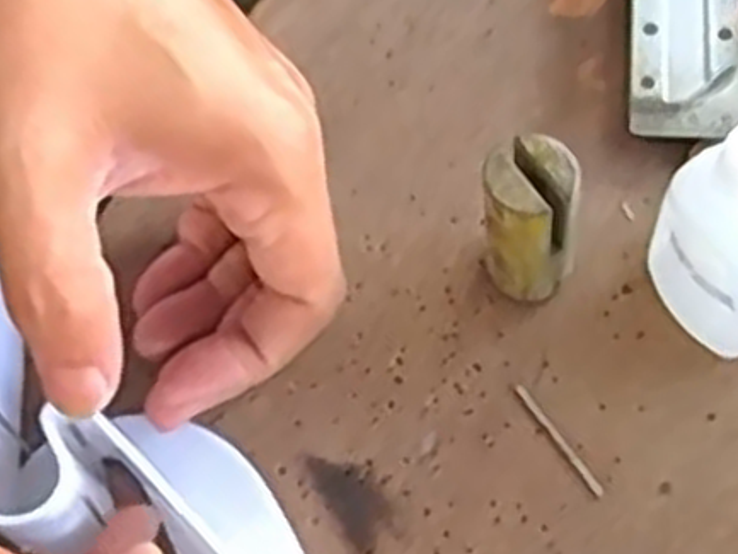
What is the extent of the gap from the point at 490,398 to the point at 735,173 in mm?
97

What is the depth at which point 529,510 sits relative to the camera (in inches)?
12.41

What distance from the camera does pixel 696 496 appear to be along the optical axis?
31.0cm

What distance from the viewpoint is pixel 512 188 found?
303 mm

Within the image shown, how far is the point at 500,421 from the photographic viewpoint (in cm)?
32.8

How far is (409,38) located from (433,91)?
0.02m

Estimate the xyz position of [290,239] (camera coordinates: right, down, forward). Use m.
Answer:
(-0.018, -0.009, 0.298)

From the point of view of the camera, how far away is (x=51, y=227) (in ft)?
0.90

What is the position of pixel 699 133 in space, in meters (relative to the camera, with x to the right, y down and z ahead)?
(0.099, -0.043, 0.352)

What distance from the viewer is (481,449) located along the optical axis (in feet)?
1.07

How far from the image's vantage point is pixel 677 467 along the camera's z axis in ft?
1.03

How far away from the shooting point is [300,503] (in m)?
0.32

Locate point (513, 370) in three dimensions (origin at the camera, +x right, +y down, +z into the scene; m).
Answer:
(0.041, 0.026, 0.334)

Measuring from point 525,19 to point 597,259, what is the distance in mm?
91

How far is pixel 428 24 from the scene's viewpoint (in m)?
0.39
